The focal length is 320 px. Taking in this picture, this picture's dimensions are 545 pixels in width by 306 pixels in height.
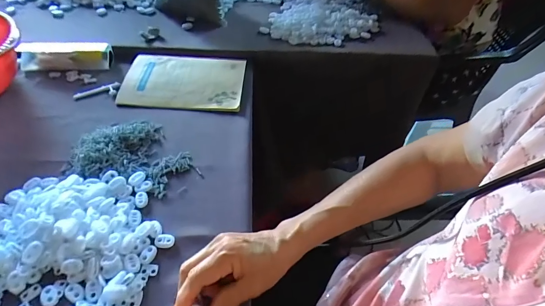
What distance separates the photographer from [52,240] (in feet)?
1.169

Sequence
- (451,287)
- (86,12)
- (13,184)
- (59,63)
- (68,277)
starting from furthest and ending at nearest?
(86,12), (59,63), (13,184), (68,277), (451,287)

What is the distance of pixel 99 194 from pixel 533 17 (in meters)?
1.615

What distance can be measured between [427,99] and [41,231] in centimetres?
85.2

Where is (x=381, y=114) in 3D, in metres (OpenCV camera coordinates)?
(0.271, -0.095, 0.807)

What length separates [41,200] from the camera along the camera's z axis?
1.271 ft

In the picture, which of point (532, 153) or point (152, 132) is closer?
point (532, 153)

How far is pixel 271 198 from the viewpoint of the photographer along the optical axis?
1.011 meters

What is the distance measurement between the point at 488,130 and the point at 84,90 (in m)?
0.598

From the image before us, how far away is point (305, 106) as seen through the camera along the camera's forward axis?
28.87 inches

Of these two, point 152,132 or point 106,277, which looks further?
point 152,132

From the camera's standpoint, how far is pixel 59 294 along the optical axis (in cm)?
33.5

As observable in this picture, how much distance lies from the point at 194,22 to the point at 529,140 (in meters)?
0.677

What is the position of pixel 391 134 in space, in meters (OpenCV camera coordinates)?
(0.323, -0.051, 0.878)

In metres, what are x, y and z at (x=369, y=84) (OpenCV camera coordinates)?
(0.210, -0.147, 0.701)

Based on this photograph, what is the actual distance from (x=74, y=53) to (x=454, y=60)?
82.4 centimetres

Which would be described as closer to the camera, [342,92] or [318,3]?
[342,92]

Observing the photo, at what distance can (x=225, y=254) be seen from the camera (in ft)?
1.016

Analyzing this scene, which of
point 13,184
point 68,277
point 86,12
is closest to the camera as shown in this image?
point 68,277

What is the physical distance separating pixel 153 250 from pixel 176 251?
2.6 cm

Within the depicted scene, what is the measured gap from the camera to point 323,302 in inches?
15.62

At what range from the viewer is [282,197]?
3.363 ft

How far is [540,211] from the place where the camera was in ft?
0.657
